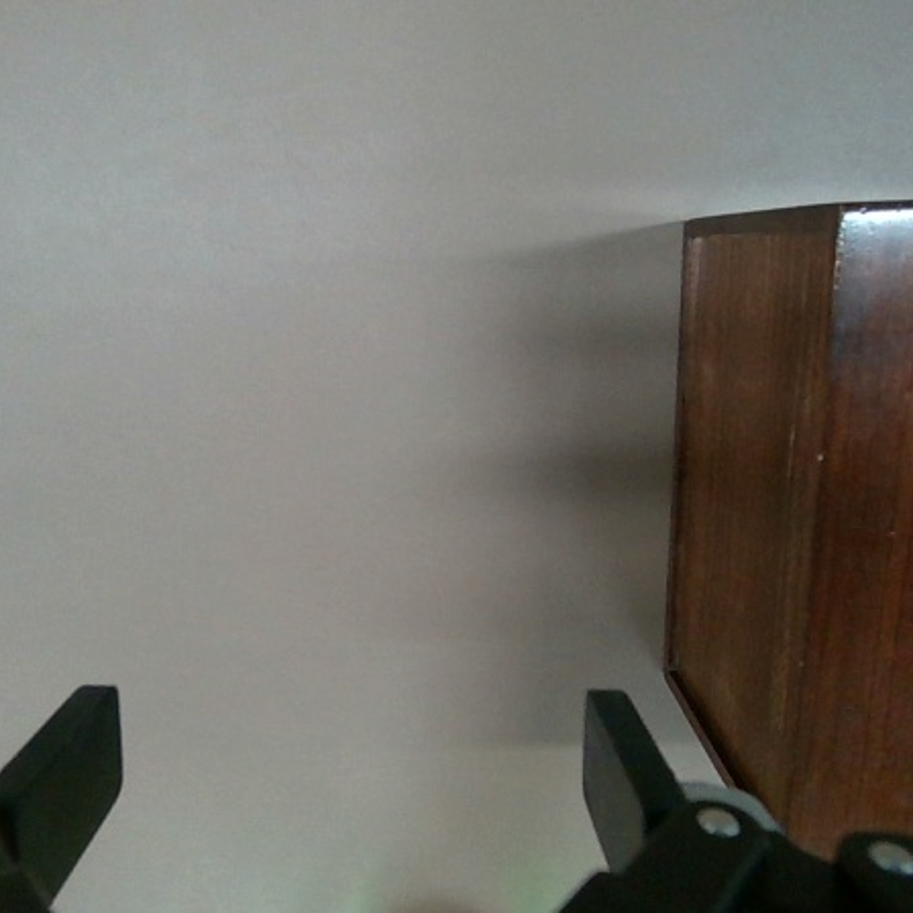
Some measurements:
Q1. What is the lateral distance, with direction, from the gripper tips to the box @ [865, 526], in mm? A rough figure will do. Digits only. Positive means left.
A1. -229

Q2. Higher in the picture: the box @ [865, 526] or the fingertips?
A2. the box @ [865, 526]

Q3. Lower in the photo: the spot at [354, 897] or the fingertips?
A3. the spot at [354, 897]

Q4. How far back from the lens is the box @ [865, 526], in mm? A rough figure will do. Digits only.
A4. 370

